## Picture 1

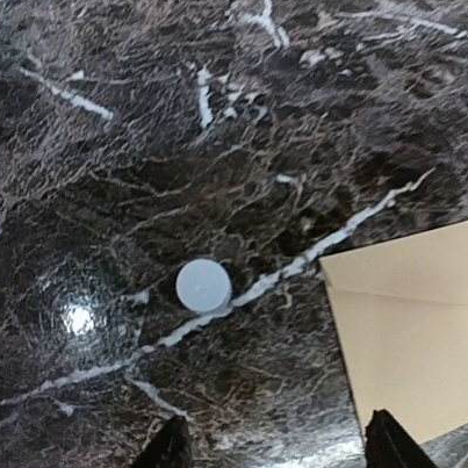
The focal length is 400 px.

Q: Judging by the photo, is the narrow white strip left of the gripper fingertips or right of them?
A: Left
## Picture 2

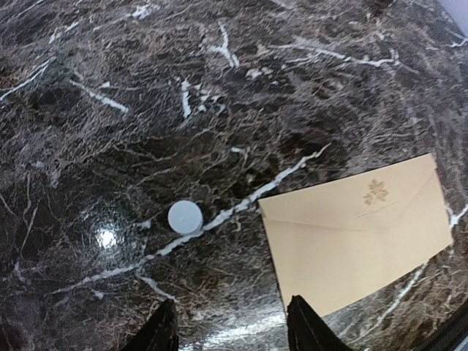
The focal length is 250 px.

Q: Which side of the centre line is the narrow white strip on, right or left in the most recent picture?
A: Left
